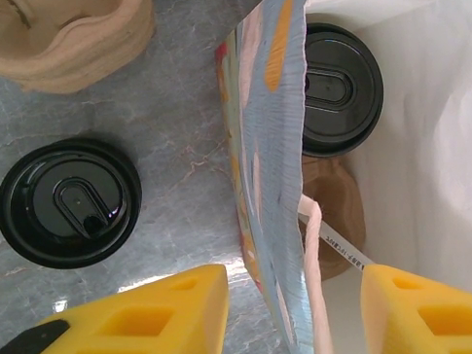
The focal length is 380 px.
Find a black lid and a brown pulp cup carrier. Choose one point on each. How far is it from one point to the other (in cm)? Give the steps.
Black lid: pixel (67, 206), depth ~ 28.0 cm
Brown pulp cup carrier: pixel (67, 8), depth ~ 23.9 cm
Offset in the image plane ~ 13.5 cm
Depth offset = 28.0 - 23.9 = 4.1 cm
Distance = sqrt(offset in the image plane**2 + depth offset**2) = sqrt(13.5**2 + 4.1**2) = 14.1 cm
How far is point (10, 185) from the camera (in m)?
0.257
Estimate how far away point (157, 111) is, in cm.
33.3
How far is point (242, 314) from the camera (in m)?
0.375
